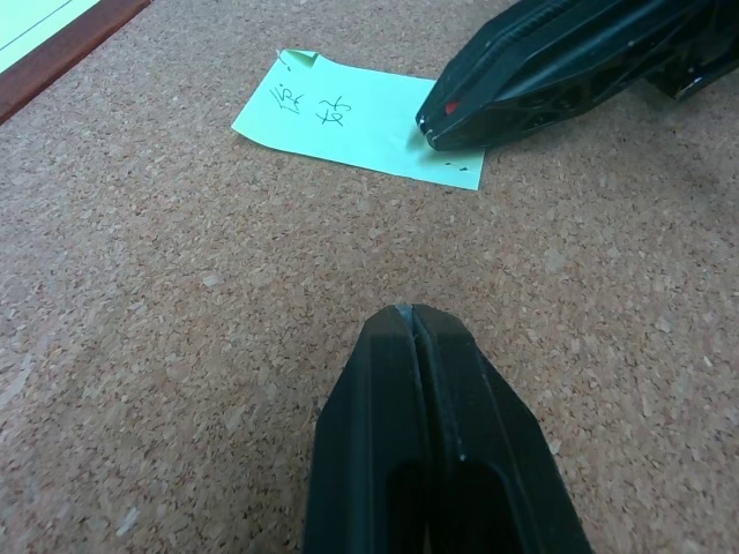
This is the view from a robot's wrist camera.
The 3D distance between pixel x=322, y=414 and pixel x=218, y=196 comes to 8.1cm.
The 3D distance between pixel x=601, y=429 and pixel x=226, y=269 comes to 9.2cm.
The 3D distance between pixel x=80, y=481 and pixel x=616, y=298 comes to 12.3cm.
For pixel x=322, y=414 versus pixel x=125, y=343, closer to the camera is pixel x=322, y=414.
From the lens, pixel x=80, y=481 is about 8.7cm away.
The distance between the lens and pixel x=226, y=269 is 11.4cm.
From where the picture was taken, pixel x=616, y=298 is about 10.9cm away.
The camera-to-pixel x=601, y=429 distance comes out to 9.2cm.
